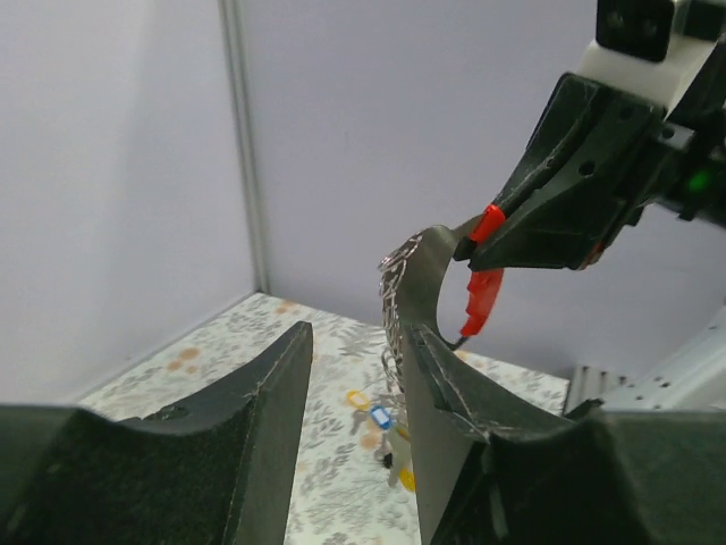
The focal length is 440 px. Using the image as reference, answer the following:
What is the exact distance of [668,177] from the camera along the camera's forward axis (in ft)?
0.97

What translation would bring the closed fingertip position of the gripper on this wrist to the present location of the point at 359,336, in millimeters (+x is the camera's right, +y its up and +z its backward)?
(-10, -99, -745)

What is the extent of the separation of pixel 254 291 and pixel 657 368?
2.866ft

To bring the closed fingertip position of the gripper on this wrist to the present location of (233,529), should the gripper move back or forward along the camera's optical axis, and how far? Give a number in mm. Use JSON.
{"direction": "back", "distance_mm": 80}

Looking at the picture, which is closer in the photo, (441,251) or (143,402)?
(441,251)

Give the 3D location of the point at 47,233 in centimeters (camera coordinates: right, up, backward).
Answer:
(-48.4, 6.9, -66.2)

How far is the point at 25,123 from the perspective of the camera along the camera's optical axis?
60.9 centimetres

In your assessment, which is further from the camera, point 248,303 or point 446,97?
point 248,303

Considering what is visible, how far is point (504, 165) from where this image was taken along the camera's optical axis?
72.5cm

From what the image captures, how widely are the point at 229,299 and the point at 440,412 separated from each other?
1018 mm

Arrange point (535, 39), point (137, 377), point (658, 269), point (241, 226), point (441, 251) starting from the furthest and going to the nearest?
point (241, 226) > point (137, 377) > point (658, 269) > point (535, 39) > point (441, 251)

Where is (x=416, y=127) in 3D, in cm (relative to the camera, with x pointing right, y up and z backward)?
(9.0, 26.5, -77.3)

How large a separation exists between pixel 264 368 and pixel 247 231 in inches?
39.24

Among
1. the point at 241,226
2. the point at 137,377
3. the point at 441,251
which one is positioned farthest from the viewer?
the point at 241,226

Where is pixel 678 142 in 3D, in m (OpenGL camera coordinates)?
(0.161, 0.070, -0.224)

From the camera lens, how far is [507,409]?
0.08 m

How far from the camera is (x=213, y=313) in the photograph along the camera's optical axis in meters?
1.00

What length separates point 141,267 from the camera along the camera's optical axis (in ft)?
2.68

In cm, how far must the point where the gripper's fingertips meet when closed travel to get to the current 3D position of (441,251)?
7.4

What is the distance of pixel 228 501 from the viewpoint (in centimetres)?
6.1

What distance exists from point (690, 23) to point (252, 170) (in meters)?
0.89

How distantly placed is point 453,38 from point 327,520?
0.71m

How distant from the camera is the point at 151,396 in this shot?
739mm

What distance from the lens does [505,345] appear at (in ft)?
2.84

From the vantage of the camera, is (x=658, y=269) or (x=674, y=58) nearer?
(x=674, y=58)

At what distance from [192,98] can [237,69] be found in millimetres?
121

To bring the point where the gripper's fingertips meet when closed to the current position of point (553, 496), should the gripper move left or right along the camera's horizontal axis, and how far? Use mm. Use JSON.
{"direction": "right", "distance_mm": 22}
